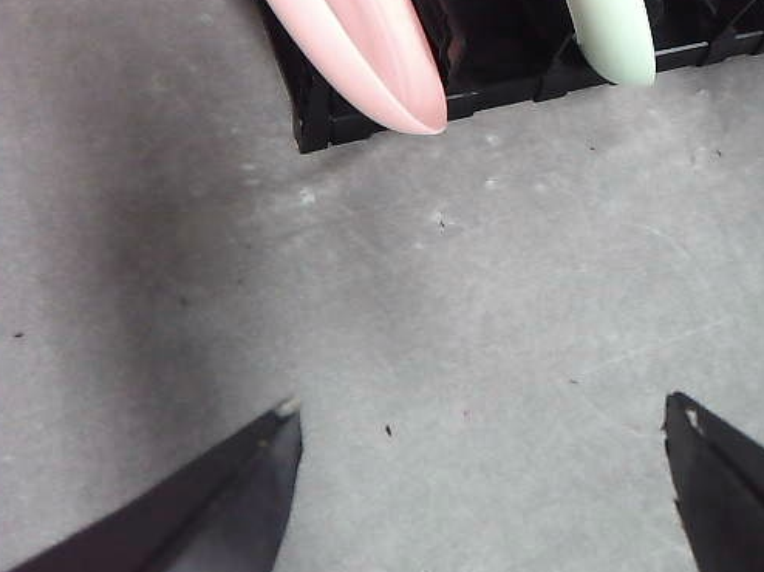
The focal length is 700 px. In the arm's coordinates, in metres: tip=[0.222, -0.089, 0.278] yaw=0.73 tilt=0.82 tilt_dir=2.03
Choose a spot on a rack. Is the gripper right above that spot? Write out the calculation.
Rack: at (491, 27)
Where the gripper would land: (349, 515)
Error right in the picture ≈ 0.069 m
Error up in the picture ≈ 0.297 m
Picture right, in the arm's axes = (cos(yaw), sin(yaw)) = (cos(0.73), sin(0.73)) = (0.745, 0.667)
Picture up, in the arm's axes = (-sin(yaw), cos(yaw)) = (-0.667, 0.745)
Move = error right × picture right + error up × picture up = 0.069 × (0.745, 0.667) + 0.297 × (-0.667, 0.745) = (-0.147, 0.267) m
Goal = tip + move = (0.222, -0.089) + (-0.147, 0.267) = (0.075, 0.178) m
Length of the move = √((-0.147)² + 0.267²) = 0.305 m
Lined up (within 0.02 m)? 0.305 ≥ 0.02, so no
